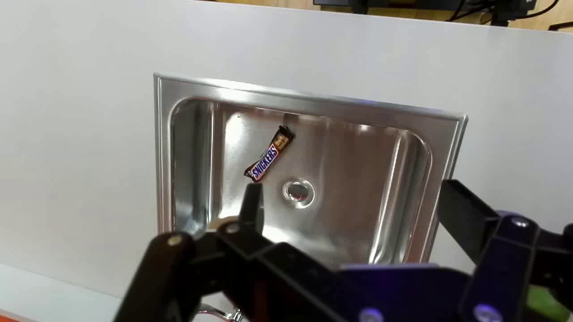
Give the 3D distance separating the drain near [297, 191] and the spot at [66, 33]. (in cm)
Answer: 49.2 cm.
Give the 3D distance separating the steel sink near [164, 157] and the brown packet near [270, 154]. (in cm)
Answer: 19.1 cm.
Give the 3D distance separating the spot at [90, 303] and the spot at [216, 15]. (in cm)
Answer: 64.1 cm.
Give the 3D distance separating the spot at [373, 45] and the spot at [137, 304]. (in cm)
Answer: 44.4 cm.
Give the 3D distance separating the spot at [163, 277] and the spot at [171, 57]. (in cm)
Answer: 50.0 cm.
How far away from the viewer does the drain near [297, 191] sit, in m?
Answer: 0.658 m.
